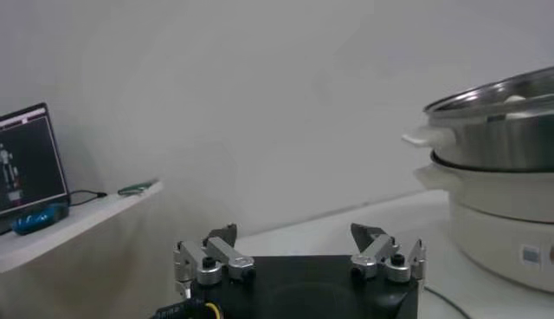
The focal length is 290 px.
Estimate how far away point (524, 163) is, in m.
0.280
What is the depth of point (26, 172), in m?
0.674
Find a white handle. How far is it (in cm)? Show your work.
Position in the image: (435, 138)
Edges: (402, 137), (454, 137)
Apparent span = 454 − 402 = 52 px
Real span ≈ 6.6 cm
Depth = focal length × real span / apparent span = 290 × 6.6 / 52 = 36.8 cm
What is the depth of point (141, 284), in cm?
81.2
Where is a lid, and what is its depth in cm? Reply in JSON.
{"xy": [505, 94], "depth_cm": 46.5}
